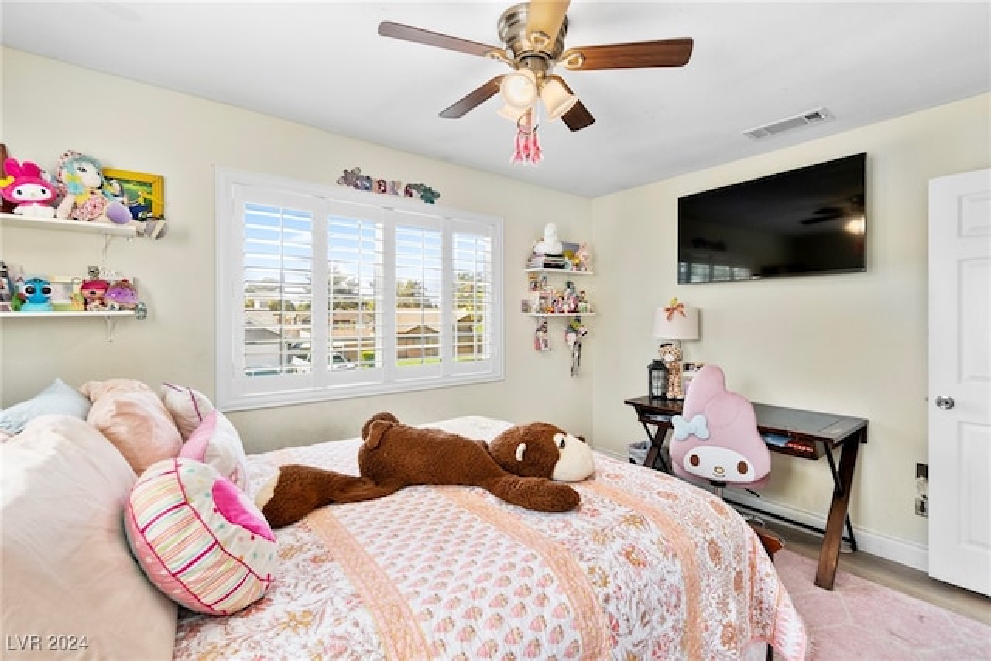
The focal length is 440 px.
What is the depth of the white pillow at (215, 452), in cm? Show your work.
Edge pixels: (179, 452), (247, 489)
Physical size ≈ 22.8 cm
Size in the image = √((247 − 179)² + (489 − 452)²) = 77 px
Distance from the camera = focal length × physical size / size in the image = 440 × 22.8 / 77 = 130.3 cm
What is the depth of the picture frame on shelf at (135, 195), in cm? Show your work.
Edge pixels: (104, 187), (165, 187)
Physical size ≈ 28.1 cm
Size in the image = 165 − 104 = 61 px
Distance from the camera = focal length × physical size / size in the image = 440 × 28.1 / 61 = 202.7 cm
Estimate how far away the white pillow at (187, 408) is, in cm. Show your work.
Edge pixels: (162, 384), (190, 435)
Physical size ≈ 21.0 cm
Size in the image = √((190 − 162)² + (435 − 384)²) = 58 px
Distance from the camera = focal length × physical size / size in the image = 440 × 21.0 / 58 = 159.3 cm
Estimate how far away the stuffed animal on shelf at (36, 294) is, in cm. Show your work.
Edge pixels: (36, 276), (36, 311)
Physical size ≈ 14.2 cm
Size in the image = 311 − 276 = 35 px
Distance from the camera = focal length × physical size / size in the image = 440 × 14.2 / 35 = 178.5 cm
